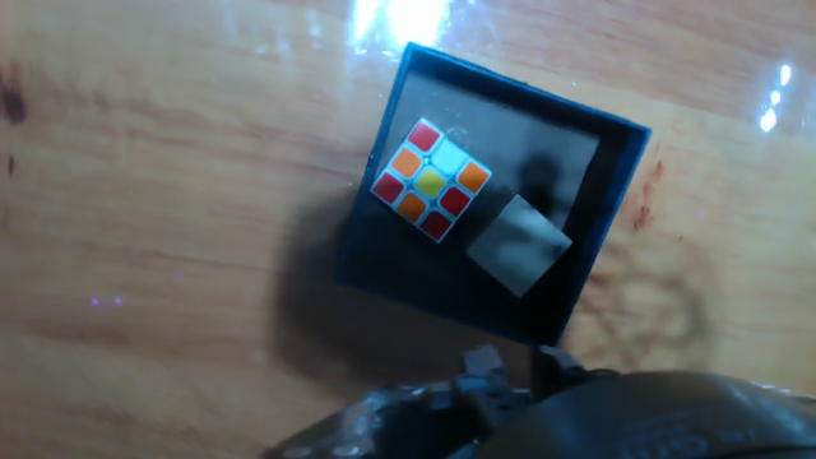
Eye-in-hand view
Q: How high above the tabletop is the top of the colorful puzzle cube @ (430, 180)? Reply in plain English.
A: Its top is 64 mm up.
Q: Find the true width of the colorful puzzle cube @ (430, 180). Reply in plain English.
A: Close to 54 mm.
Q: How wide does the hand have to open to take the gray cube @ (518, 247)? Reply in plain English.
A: It measures about 46 mm.
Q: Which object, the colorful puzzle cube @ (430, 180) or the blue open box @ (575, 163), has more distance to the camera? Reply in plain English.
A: The blue open box sits farther back.
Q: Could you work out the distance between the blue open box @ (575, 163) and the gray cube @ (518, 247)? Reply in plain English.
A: roughly 87 mm
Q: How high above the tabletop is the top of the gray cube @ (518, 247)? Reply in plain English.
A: Its top is 59 mm up.
